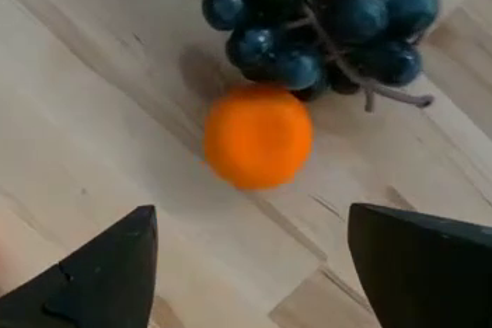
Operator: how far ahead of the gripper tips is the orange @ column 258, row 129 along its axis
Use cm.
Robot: Approximately 6.5 cm
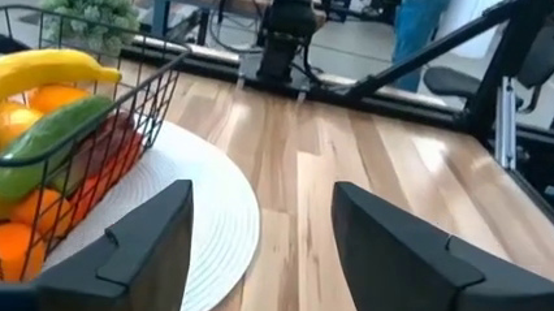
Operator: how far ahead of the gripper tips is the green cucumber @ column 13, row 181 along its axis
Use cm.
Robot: Approximately 18.0 cm
